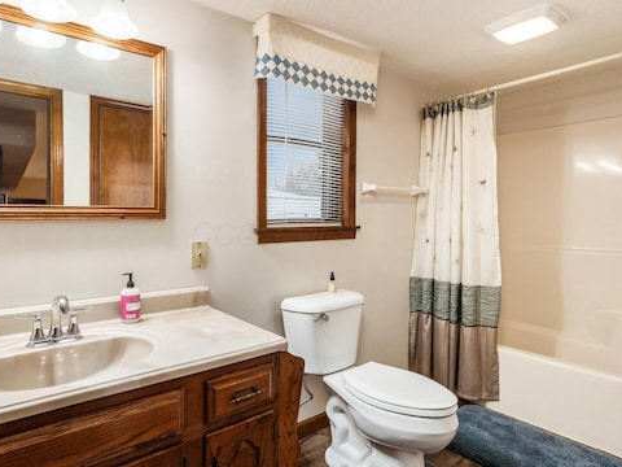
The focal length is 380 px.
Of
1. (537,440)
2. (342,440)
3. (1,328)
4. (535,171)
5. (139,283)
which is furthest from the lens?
(535,171)

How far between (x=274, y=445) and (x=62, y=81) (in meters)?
1.42

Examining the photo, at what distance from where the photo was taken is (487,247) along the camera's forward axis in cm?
240

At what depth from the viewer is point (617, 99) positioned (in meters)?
2.46

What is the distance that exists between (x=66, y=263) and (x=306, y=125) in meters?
1.35

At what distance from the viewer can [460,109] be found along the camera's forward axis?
98.9 inches

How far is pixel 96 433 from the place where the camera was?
85 centimetres

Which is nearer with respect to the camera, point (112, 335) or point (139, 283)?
point (112, 335)

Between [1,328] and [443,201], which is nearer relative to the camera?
[1,328]

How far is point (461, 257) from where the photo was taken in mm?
2494

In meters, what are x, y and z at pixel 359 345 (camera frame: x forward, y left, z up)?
(2.37, -0.29, -0.68)

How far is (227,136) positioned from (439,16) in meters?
1.11

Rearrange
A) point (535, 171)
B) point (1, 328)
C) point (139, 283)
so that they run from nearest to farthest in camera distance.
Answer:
point (1, 328), point (139, 283), point (535, 171)

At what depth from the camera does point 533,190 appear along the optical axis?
2.81 m

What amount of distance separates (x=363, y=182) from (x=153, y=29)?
1.38 m

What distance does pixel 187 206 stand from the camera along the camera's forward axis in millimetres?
1578

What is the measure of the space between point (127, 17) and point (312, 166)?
1.14 metres

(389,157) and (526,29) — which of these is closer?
(526,29)

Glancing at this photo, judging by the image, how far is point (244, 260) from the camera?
5.83ft

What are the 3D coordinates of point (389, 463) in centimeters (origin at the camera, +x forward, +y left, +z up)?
(165, -32, -97)

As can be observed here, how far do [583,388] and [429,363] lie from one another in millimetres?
800

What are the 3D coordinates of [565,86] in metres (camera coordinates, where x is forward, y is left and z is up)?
(2.63, -1.62, 0.95)

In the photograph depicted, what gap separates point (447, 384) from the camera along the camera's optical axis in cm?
255
